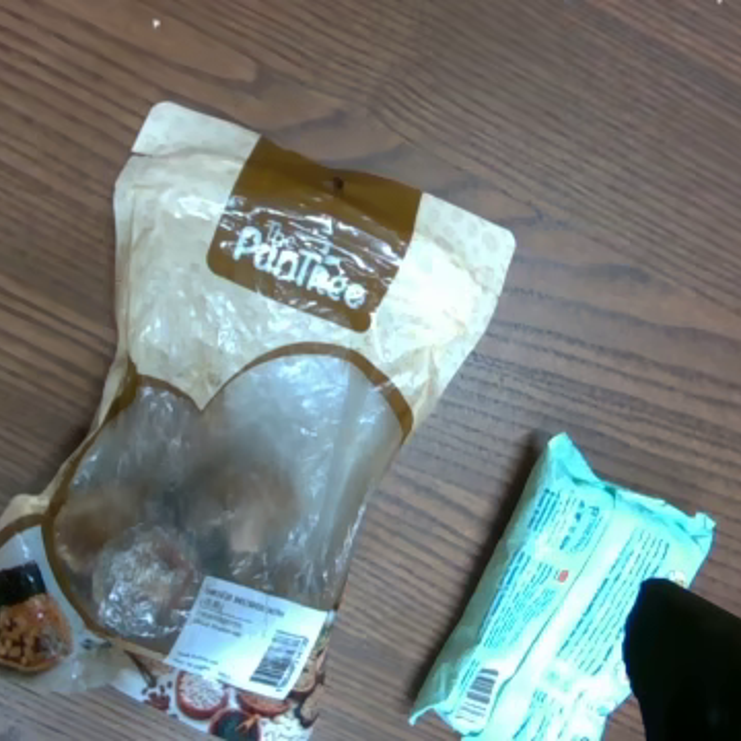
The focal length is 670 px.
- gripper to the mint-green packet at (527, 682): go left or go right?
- Right.
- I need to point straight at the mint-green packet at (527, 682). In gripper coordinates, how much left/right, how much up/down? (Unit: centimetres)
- Right: 9 cm; down: 15 cm.
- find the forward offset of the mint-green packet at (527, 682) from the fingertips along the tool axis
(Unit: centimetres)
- Approximately 11 cm.
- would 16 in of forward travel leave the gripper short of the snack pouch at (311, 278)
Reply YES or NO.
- NO.
